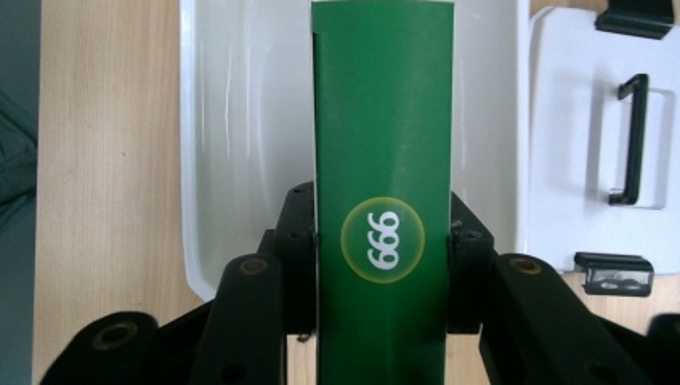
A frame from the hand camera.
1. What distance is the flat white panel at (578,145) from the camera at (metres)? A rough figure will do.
Roughly 0.30 m from the viewpoint.
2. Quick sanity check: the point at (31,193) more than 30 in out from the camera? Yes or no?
no
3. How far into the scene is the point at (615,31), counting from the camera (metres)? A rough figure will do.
Roughly 0.30 m.
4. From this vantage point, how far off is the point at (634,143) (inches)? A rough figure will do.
Roughly 11 in from the viewpoint.
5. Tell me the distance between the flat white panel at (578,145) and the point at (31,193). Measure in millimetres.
Roughly 562 mm in a straight line.
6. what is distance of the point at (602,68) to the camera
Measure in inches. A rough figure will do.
It's about 12 in away.
